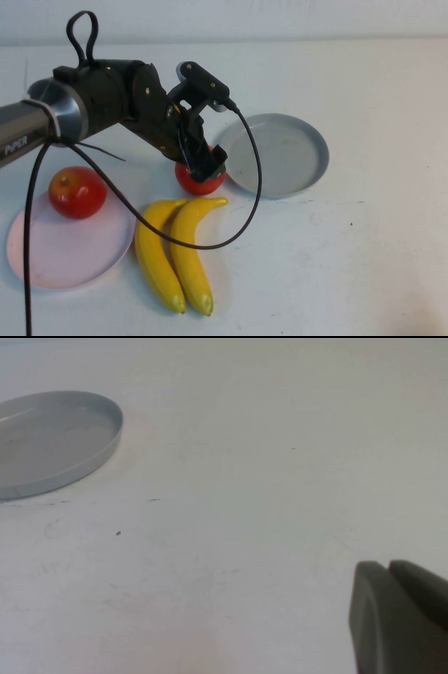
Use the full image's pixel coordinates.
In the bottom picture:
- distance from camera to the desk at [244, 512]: 14.4 inches
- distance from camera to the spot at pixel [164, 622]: 11.1 inches
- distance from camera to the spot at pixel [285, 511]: 14.3 inches
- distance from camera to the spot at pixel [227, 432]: 18.5 inches
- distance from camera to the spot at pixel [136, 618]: 11.3 inches
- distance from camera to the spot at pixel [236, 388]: 21.8 inches
